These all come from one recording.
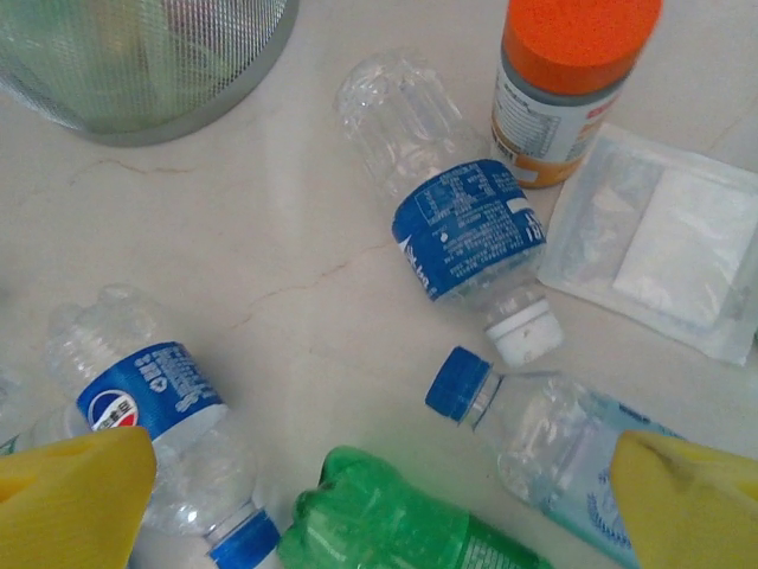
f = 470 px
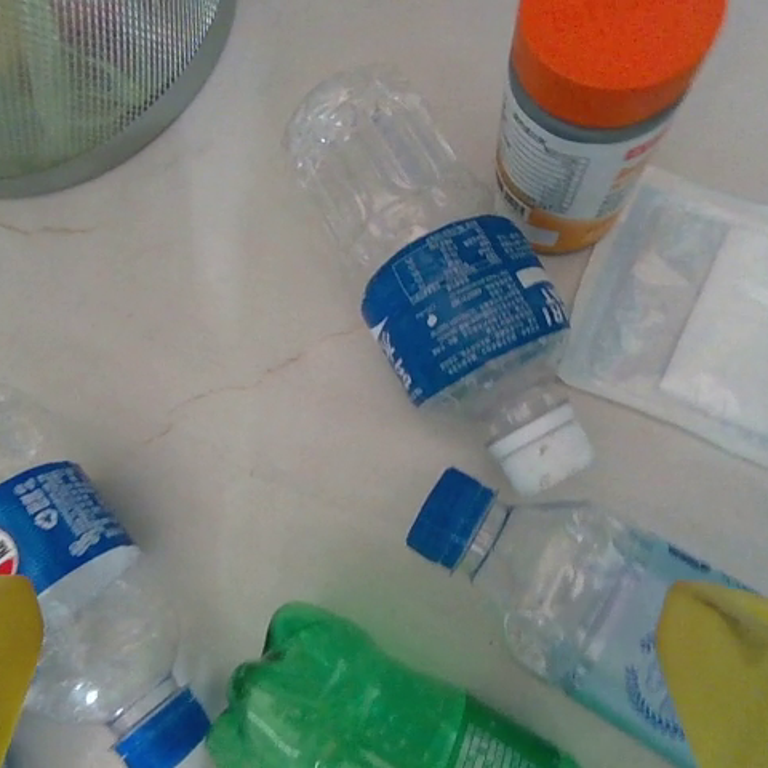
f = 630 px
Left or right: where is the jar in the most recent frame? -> right
